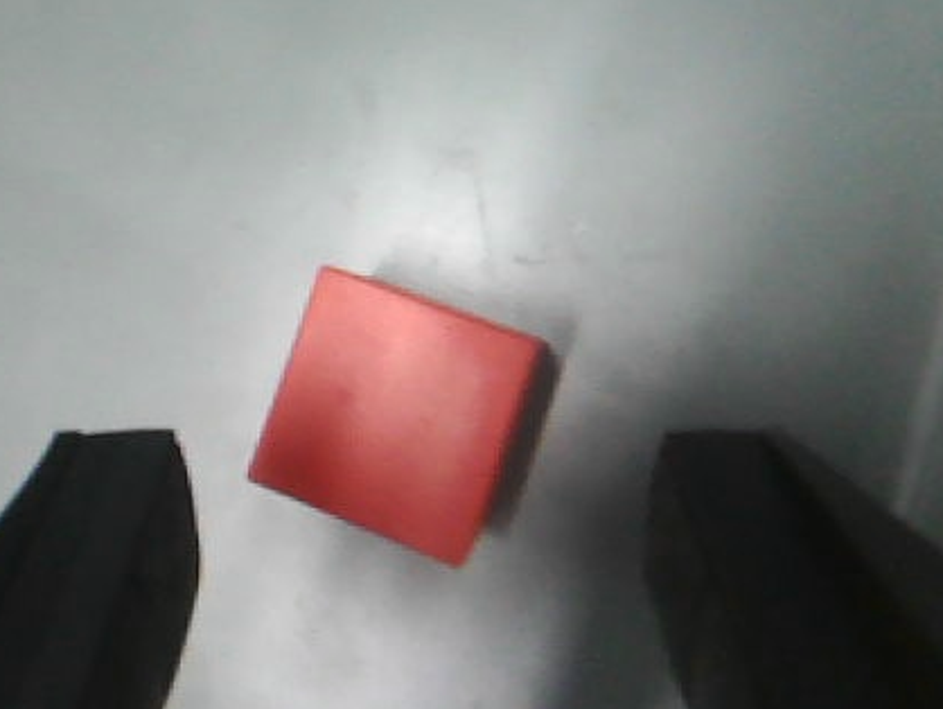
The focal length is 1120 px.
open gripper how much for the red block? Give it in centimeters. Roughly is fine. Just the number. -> 3
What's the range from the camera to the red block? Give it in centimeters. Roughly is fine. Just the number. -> 17
